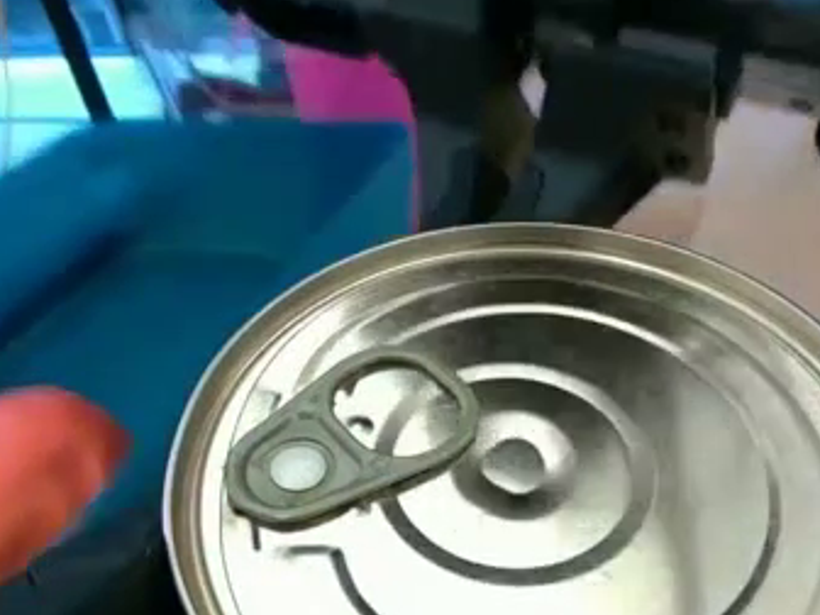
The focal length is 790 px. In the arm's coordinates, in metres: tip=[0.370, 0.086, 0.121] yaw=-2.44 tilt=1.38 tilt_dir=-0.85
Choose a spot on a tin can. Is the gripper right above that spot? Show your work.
Tin can: pixel (552, 508)
Going straight down, the gripper lands at: (498, 506)
Error right in the picture: about 0.005 m
Error up in the picture: about -0.022 m
Picture right, in the arm's axes = (cos(yaw), sin(yaw)) = (cos(-2.44), sin(-2.44)) = (-0.764, -0.645)
Picture up, in the arm's axes = (-sin(yaw), cos(yaw)) = (0.645, -0.764)
Move = error right * picture right + error up * picture up = 0.005 * (-0.764, -0.645) + (-0.022) * (0.645, -0.764) = (-0.018, 0.014) m
Target = tip + move = (0.370, 0.086) + (-0.018, 0.014) = (0.352, 0.100) m
Distance to move = sqrt((-0.018)^2 + 0.014^2) = 0.023 m
Lined up (within 0.02 m)? 0.023 >= 0.02, so no
